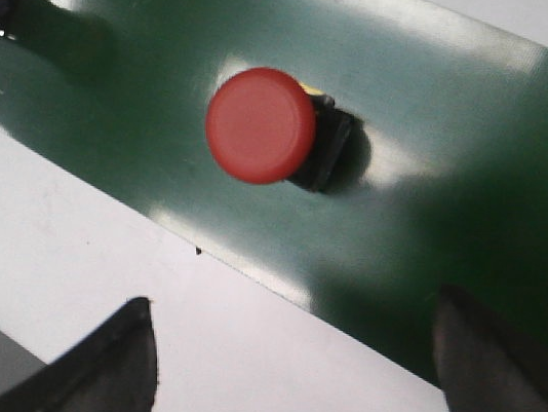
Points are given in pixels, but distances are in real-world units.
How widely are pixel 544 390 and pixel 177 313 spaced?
282mm

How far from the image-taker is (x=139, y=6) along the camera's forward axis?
25.2 cm

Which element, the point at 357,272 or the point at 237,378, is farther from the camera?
the point at 237,378

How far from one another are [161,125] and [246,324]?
0.456 feet

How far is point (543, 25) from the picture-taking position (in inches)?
10.21

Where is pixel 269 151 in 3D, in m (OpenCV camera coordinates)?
(-0.002, -0.018, 0.168)

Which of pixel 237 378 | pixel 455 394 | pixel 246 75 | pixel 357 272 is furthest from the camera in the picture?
pixel 237 378

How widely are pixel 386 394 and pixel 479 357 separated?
0.731 feet

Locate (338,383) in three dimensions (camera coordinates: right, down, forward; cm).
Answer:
(3.9, 10.7, 30.5)

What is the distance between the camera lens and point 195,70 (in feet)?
0.801

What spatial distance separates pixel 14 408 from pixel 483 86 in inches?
7.81

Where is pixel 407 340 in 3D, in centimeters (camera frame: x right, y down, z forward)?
(5.9, 5.9, 22.1)

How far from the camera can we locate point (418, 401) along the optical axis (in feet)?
0.954

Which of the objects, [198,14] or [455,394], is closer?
[455,394]

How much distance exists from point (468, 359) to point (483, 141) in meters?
0.135

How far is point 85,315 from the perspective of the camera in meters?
0.350

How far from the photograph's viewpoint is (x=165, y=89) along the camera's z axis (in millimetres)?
248

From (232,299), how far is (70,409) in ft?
0.807

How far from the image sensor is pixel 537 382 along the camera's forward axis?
0.243 feet

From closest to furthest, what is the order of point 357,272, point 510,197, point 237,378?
point 510,197
point 357,272
point 237,378

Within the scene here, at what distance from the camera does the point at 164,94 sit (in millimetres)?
249

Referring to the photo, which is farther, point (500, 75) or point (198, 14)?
point (198, 14)

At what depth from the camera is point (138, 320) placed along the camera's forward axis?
0.338 ft
